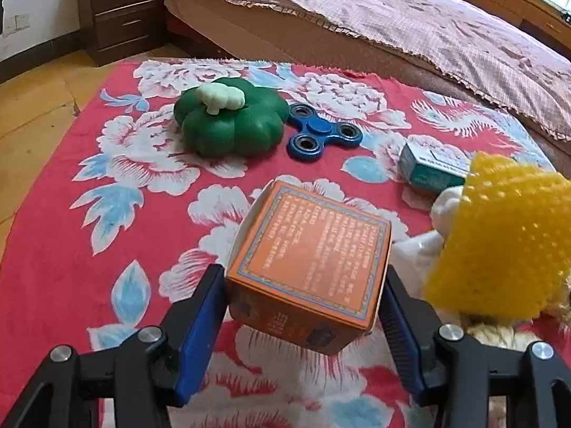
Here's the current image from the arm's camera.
farther one between the orange carton and the flowered red tabletop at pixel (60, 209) ... The flowered red tabletop.
the orange carton aperture needed ... 49 mm.
